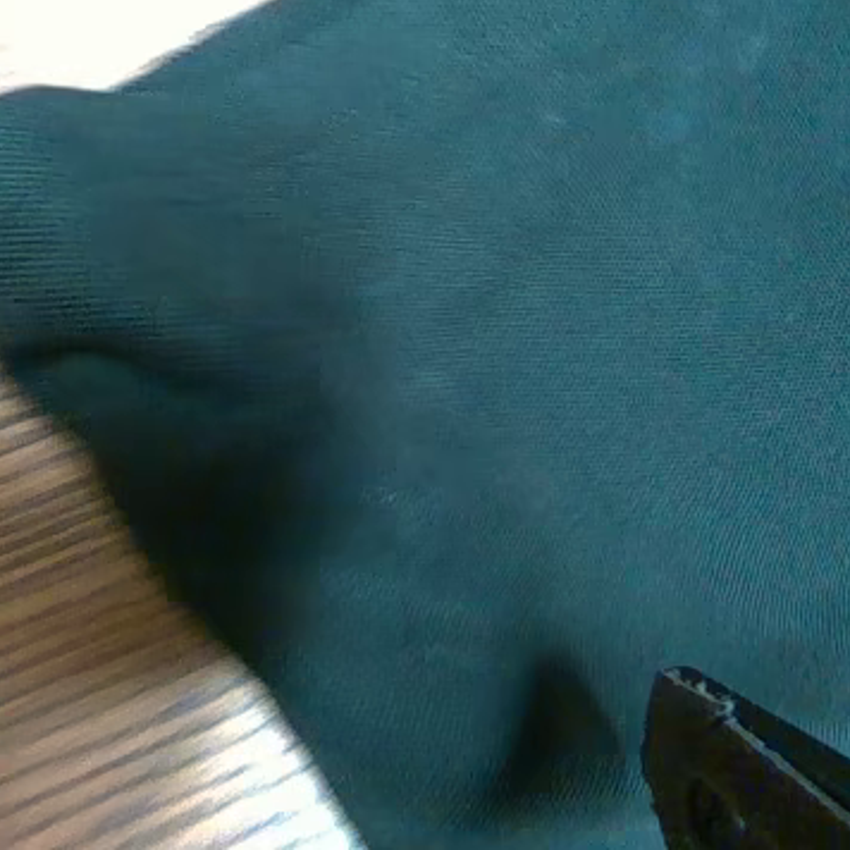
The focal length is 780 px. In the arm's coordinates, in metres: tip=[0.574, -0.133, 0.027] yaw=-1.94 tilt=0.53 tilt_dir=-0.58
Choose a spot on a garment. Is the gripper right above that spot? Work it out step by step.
Garment: pixel (528, 299)
Going straight down, the gripper lands at: (293, 644)
Offset right in the image ≈ 0.039 m
Offset up in the image ≈ 0.057 m
Image right, in the arm's axes = (cos(yaw), sin(yaw)) = (cos(-1.94), sin(-1.94)) = (-0.361, -0.933)
Image up, in the arm's axes = (-sin(yaw), cos(yaw)) = (0.933, -0.361)
Move = offset right × image right + offset up × image up = 0.039 × (-0.361, -0.933) + 0.057 × (0.933, -0.361) = (0.039, -0.057) m
New position = tip + move = (0.574, -0.133) + (0.039, -0.057) = (0.613, -0.190) m
Distance to move = √(0.039² + (-0.057)²) = 0.069 m
Lined up (within 0.02 m)? 0.069 ≥ 0.02, so no
